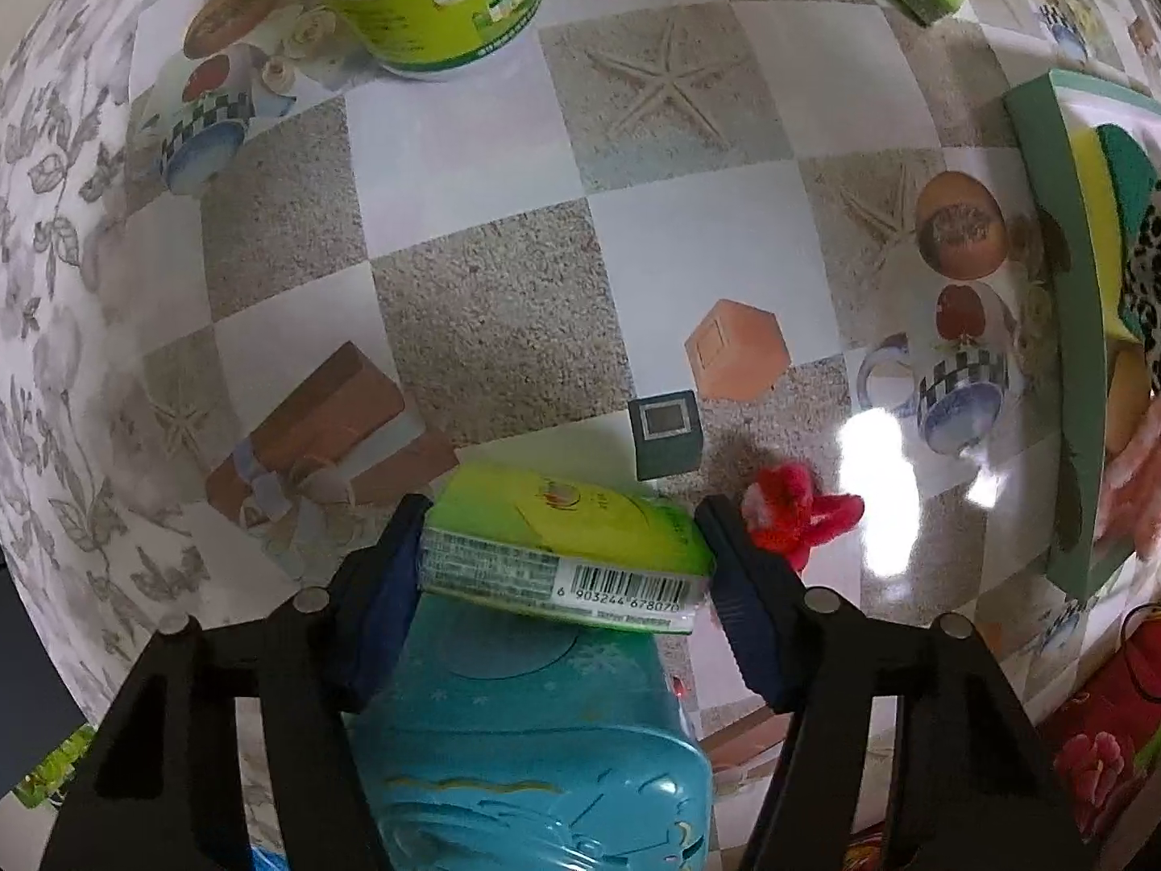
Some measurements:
- closest to lens, the green tissue pack at pixel (564,553) or the teal box at pixel (540,751): The teal box.
- estimated 3D distance, the small dark cube at pixel (663,433) to the teal box at pixel (540,751): 4 inches.
